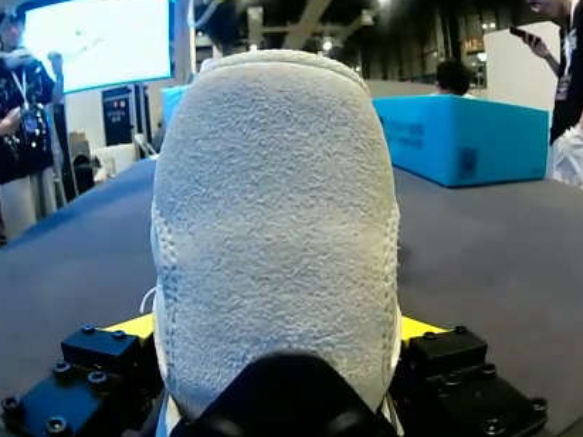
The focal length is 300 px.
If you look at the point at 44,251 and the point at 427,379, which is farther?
the point at 44,251

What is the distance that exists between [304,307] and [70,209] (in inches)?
19.57

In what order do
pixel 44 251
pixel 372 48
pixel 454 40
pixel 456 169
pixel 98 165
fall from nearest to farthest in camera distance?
1. pixel 44 251
2. pixel 456 169
3. pixel 98 165
4. pixel 454 40
5. pixel 372 48

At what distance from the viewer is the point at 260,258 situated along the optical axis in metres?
0.070

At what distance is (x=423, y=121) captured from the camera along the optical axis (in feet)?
1.483

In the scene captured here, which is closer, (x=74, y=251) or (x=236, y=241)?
(x=236, y=241)

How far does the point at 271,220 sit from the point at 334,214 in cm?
1.5

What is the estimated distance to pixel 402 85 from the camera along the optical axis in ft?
19.495

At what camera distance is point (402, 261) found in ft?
0.744

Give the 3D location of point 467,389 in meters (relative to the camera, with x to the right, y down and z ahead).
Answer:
(0.045, 0.044, 0.057)

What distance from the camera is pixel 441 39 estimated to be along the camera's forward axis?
5.008m

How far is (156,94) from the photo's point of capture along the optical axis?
4151 millimetres

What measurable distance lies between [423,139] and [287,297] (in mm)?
480

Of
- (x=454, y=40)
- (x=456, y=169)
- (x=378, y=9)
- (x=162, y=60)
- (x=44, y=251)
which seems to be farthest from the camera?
(x=378, y=9)

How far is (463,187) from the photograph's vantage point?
16.11 inches

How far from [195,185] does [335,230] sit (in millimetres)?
37

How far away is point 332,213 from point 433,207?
31.1cm

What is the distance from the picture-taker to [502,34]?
3.584 metres

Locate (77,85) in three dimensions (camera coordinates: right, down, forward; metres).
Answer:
(-1.318, -0.809, 1.358)

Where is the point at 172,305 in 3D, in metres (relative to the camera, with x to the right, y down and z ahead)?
(-0.030, 0.023, 0.070)

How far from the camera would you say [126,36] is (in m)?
1.401

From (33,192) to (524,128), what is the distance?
1.872 m

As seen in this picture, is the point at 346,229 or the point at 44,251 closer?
the point at 346,229
